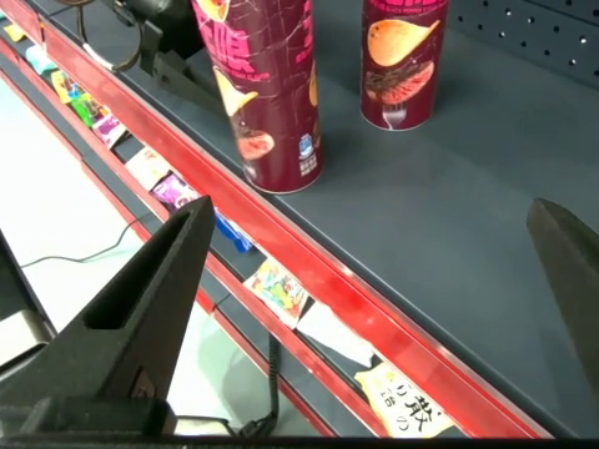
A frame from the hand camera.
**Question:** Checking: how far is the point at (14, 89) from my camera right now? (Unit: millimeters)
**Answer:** 1803 mm or so.

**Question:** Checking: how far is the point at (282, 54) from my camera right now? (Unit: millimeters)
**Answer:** 222 mm or so.

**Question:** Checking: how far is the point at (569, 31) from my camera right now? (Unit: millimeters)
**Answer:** 350 mm or so.

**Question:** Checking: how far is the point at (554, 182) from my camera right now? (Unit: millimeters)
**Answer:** 300 mm or so.

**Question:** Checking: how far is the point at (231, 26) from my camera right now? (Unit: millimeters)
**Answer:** 209 mm or so.

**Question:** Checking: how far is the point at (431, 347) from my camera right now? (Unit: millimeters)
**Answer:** 241 mm or so.

